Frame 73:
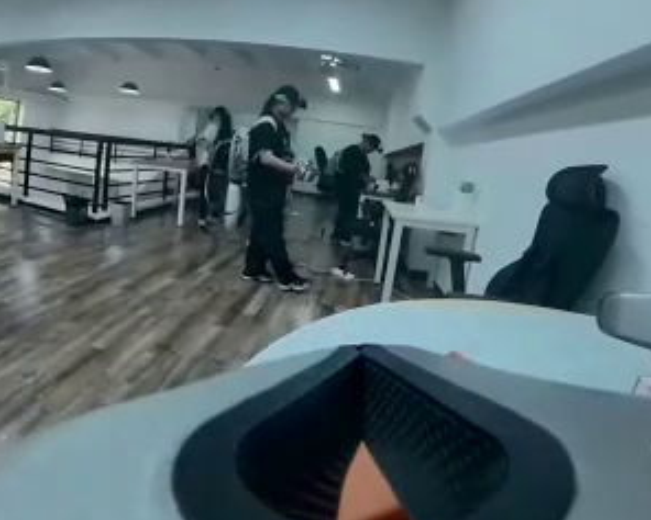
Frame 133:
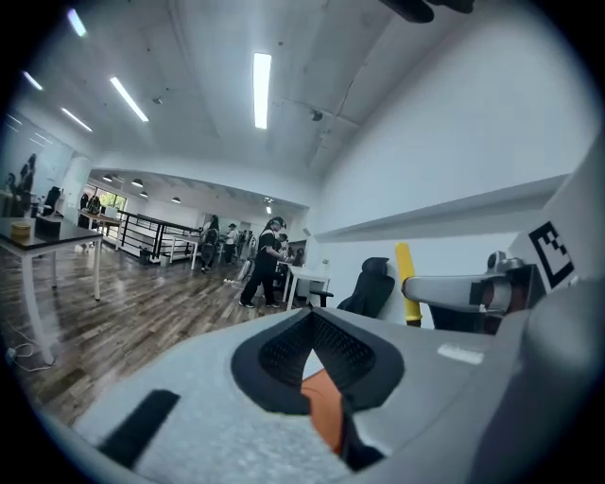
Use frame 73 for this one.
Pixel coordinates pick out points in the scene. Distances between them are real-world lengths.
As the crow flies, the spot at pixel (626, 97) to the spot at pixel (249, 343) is 2.02 m.
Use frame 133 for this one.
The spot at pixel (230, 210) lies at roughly 4.45 m from the camera.
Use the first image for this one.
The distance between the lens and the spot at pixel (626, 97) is 0.79 m.
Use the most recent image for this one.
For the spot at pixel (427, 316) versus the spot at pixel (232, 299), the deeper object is the spot at pixel (232, 299).
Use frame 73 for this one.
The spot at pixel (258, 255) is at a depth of 2.57 m.
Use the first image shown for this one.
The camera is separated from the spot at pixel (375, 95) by 4.67 m.
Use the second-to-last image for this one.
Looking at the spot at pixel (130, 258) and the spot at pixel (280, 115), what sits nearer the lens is the spot at pixel (280, 115).
